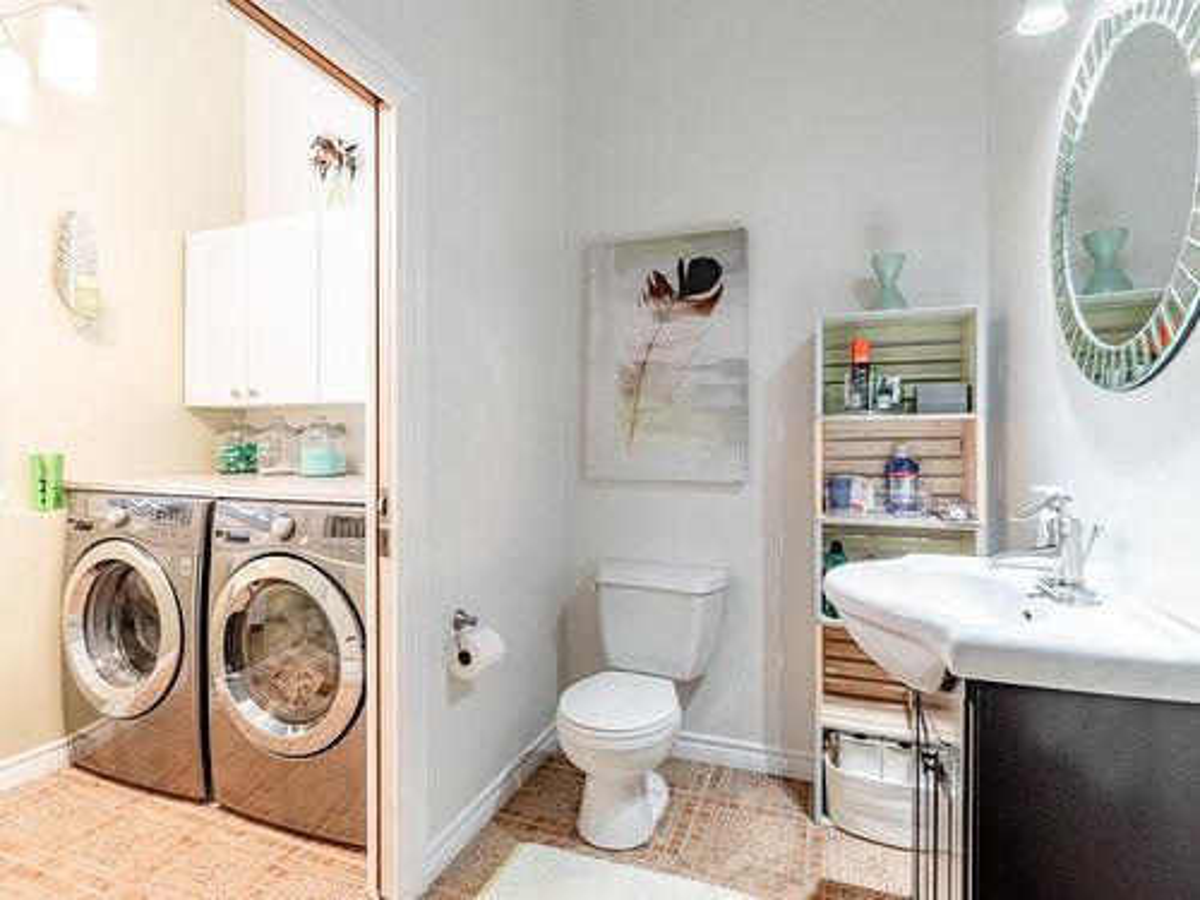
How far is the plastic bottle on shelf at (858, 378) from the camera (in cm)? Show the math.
Endpoints: (860, 336), (857, 411)
Real span ≈ 23.5 cm
Apparent span = √((860 - 857)² + (411 - 336)²) = 75 px
Focal length ≈ 620 px
Distance from the camera = focal length · real span / apparent span = 620 · 23.5 / 75 = 194.3 cm
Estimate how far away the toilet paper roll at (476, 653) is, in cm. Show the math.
Endpoints: (448, 653), (505, 653)
Real span ≈ 15.7 cm
Apparent span = 505 - 448 = 57 px
Distance from the camera = focal length · real span / apparent span = 620 · 15.7 / 57 = 170.8 cm
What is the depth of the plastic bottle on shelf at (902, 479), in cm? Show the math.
Endpoints: (901, 444), (901, 514)
Real span ≈ 22.0 cm
Apparent span = 514 - 444 = 70 px
Distance from the camera = focal length · real span / apparent span = 620 · 22.0 / 70 = 194.9 cm
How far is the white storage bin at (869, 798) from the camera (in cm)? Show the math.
Endpoints: (869, 737), (869, 842)
Real span ≈ 30.7 cm
Apparent span = 842 - 737 = 105 px
Distance from the camera = focal length · real span / apparent span = 620 · 30.7 / 105 = 181.3 cm
